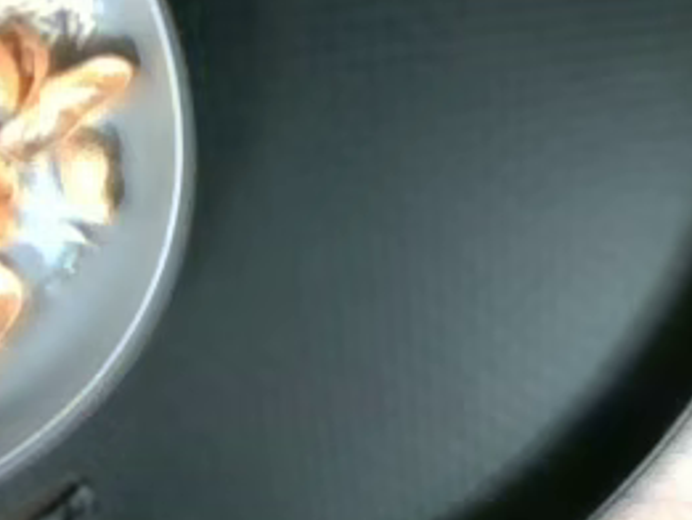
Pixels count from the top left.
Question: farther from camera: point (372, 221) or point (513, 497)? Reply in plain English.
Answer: Point (513, 497) is the more distant one.

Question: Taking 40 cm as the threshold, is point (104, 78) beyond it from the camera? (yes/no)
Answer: No.

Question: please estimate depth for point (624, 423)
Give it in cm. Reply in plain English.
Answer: About 25.4 cm from the camera.

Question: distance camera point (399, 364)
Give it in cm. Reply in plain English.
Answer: Depth: 23.9 cm.

